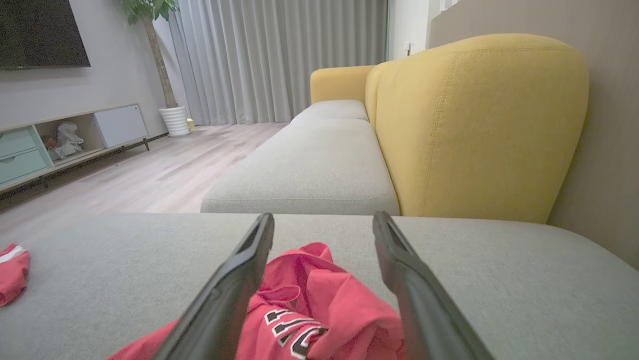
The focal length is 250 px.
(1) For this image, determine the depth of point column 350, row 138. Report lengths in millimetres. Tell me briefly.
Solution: It's about 1062 mm away.
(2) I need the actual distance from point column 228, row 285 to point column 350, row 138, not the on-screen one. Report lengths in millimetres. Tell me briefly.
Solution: Just about 1043 mm.
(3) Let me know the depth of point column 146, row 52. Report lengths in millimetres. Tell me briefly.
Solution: Close to 2962 mm.
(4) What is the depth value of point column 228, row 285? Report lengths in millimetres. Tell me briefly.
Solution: Estimated at 73 mm.
